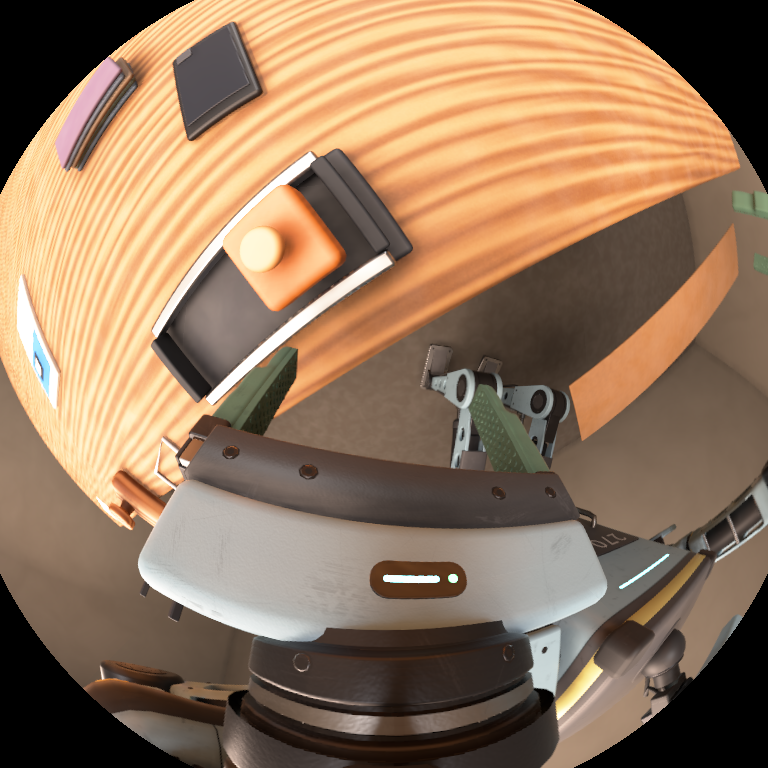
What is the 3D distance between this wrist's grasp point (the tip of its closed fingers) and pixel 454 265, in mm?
94

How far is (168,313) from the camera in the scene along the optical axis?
0.483ft

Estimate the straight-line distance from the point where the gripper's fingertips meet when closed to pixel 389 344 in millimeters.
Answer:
54

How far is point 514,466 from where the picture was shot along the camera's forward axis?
99mm

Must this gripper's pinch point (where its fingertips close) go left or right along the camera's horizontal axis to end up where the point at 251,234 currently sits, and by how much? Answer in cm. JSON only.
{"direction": "left", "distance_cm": 6.0}

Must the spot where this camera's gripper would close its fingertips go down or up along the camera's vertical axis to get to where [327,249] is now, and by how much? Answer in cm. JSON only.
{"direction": "up", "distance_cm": 6.2}

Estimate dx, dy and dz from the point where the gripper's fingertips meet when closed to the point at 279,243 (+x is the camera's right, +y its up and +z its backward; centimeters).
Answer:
(-4.8, 5.8, 6.0)

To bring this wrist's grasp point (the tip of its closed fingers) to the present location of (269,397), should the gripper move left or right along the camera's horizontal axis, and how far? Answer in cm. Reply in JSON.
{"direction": "left", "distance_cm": 5.4}

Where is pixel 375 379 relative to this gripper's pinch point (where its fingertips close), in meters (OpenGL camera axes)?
(-0.038, 0.016, -0.902)

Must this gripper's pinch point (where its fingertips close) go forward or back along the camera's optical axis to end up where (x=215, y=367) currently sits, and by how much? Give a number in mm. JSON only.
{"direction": "forward", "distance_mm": 38}

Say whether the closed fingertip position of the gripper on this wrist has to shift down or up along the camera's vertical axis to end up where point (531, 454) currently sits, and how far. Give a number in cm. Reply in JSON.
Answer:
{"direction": "down", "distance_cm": 3.3}

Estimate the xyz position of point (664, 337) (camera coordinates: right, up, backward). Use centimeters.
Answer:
(33.6, 5.6, -17.3)

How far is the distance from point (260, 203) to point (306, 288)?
0.174ft

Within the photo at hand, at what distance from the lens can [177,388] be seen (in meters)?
0.216

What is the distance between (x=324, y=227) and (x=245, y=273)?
0.048m

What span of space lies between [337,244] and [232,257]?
2.26 inches

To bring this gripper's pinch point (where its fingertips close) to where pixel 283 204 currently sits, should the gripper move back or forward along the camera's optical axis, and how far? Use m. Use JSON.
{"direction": "back", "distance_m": 0.056}

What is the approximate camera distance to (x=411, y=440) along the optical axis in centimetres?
122.1

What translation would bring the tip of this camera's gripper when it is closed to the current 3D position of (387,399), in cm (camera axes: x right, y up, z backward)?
(1.2, -6.8, -95.1)

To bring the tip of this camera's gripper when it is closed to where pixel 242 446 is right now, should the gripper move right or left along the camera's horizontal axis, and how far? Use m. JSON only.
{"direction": "left", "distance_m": 0.039}
